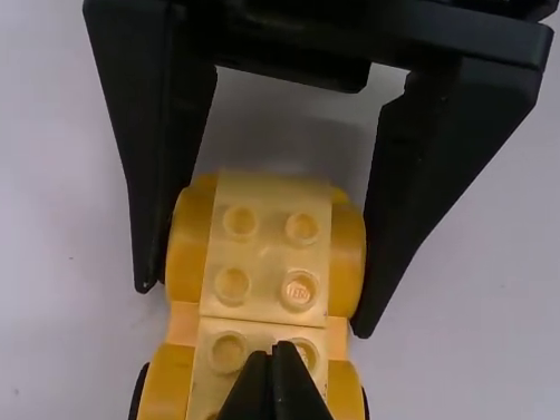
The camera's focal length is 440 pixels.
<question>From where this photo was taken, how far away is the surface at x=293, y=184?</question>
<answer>Seen from the camera, the surface at x=293, y=184 lies at a depth of 0.120m.</answer>
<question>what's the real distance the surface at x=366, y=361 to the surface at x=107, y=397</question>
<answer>distance from the surface at x=366, y=361 to the surface at x=107, y=397 is roughly 0.081m</answer>
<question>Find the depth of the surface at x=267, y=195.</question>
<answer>The depth of the surface at x=267, y=195 is 0.117m.</answer>
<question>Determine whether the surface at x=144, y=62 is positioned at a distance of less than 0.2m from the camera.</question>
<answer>yes</answer>
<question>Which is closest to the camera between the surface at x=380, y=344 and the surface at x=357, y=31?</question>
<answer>Of the two, the surface at x=380, y=344 and the surface at x=357, y=31, the one nearest the camera is the surface at x=357, y=31.</answer>
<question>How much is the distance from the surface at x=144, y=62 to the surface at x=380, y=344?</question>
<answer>The distance from the surface at x=144, y=62 to the surface at x=380, y=344 is 0.110m.</answer>
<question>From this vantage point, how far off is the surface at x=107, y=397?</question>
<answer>Relative to the camera, the surface at x=107, y=397 sits at a depth of 0.128m.</answer>
